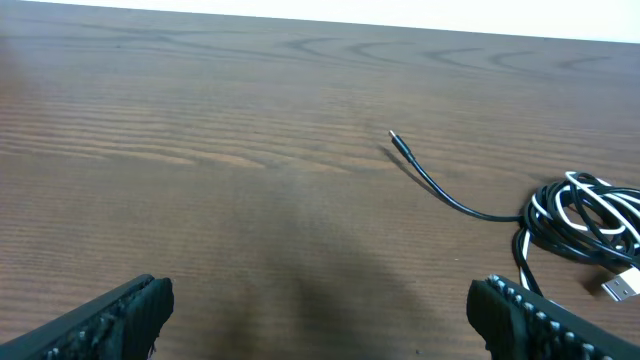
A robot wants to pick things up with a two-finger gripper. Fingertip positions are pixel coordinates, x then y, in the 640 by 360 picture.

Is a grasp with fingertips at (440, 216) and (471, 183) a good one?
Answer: No

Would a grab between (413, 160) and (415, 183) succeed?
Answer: No

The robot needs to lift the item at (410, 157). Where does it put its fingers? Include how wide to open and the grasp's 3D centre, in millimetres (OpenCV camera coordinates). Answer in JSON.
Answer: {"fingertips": [[403, 178], [425, 165]], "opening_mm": 29, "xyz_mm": [80, -8, 284]}

